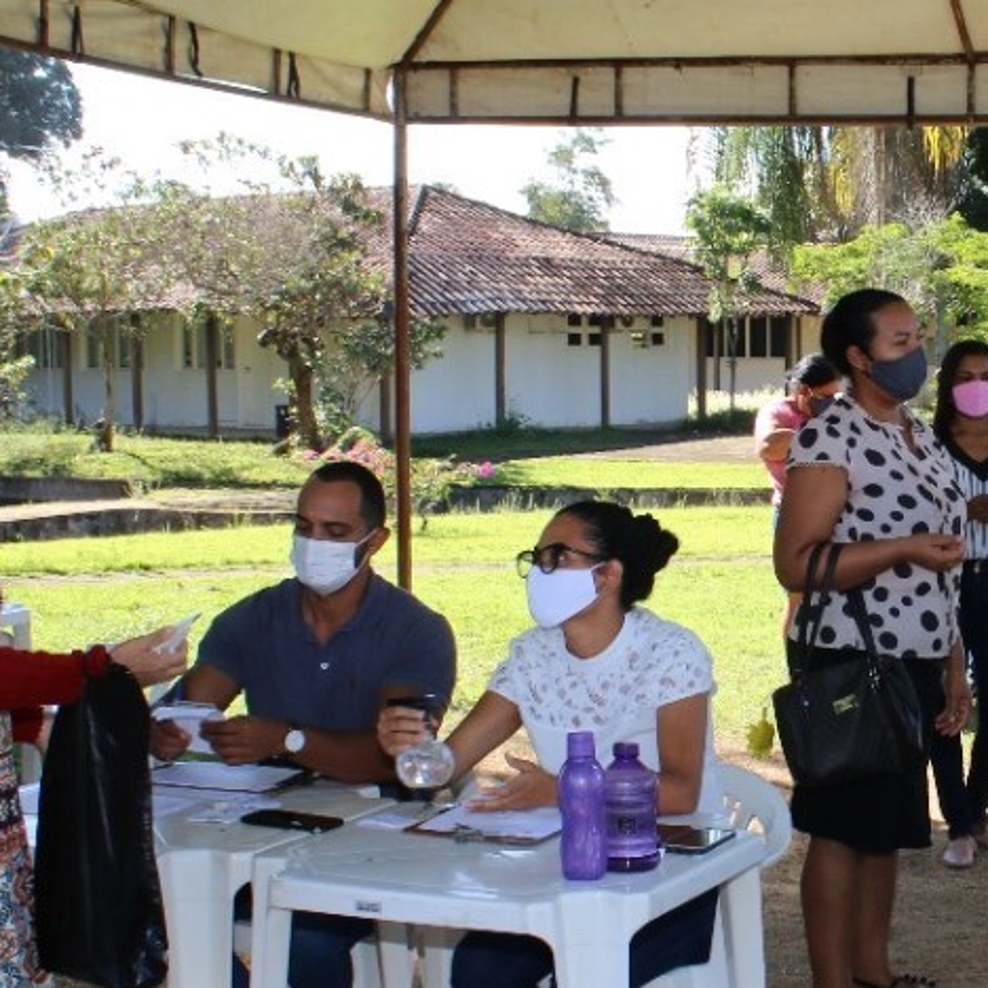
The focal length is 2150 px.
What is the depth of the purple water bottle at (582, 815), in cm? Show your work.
Endpoints: (578, 731), (585, 881)
True size ≈ 25.7 cm
Size in pixels = √((585 − 578)² + (881 − 731)²) = 150 px
Depth = focal length × true size ÷ size in pixels = 2150 × 25.7 ÷ 150 = 368.4 cm
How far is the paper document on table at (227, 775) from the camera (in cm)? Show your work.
Endpoints: (152, 771), (297, 781)
True size ≈ 30.7 cm
Size in pixels = √((297 − 152)² + (781 − 771)²) = 145 px
Depth = focal length × true size ÷ size in pixels = 2150 × 30.7 ÷ 145 = 455.2 cm
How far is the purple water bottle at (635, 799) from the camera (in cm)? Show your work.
Endpoints: (626, 741), (635, 872)
True size ≈ 22.8 cm
Size in pixels = √((635 − 626)² + (872 − 741)²) = 131 px
Depth = focal length × true size ÷ size in pixels = 2150 × 22.8 ÷ 131 = 374.2 cm
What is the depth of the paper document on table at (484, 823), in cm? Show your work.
Endpoints: (412, 824), (560, 830)
True size ≈ 28.1 cm
Size in pixels = √((560 − 412)² + (830 − 824)²) = 148 px
Depth = focal length × true size ÷ size in pixels = 2150 × 28.1 ÷ 148 = 408.2 cm
